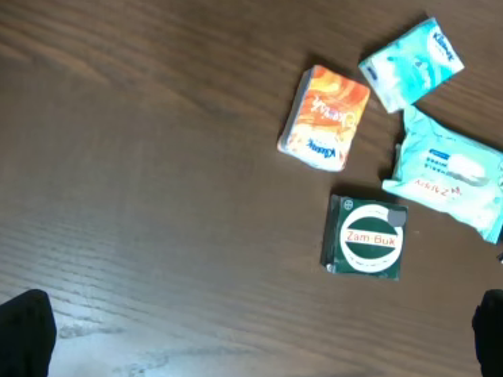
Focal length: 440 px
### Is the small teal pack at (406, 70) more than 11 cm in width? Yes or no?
No

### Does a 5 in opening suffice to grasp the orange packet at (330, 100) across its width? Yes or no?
Yes

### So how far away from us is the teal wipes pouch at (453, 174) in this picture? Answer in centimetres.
36.9 cm

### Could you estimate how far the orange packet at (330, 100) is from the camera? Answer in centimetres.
35.1 cm

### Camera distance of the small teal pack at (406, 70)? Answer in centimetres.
36.7 cm

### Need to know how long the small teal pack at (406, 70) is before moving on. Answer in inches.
3.0 in

